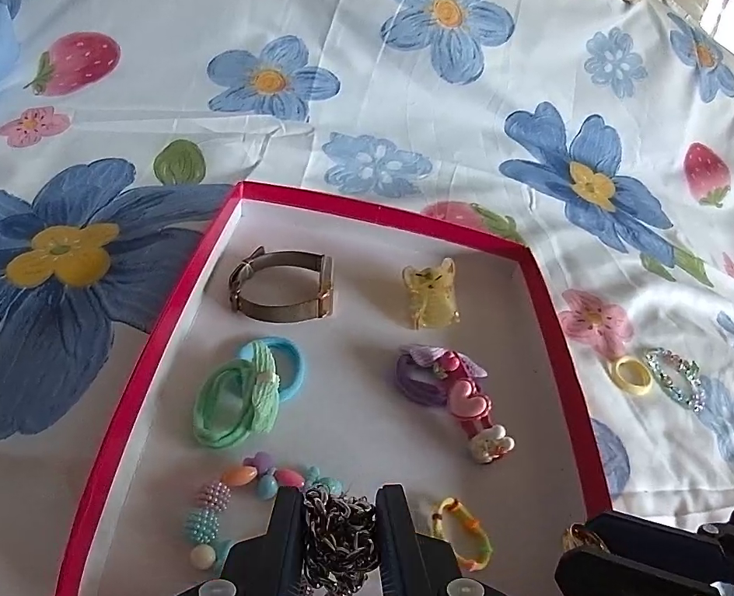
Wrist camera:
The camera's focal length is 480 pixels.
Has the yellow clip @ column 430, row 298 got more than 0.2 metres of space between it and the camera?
yep
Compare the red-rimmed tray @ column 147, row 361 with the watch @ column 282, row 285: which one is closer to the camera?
the red-rimmed tray
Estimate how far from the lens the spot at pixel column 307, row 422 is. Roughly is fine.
about 0.21 metres
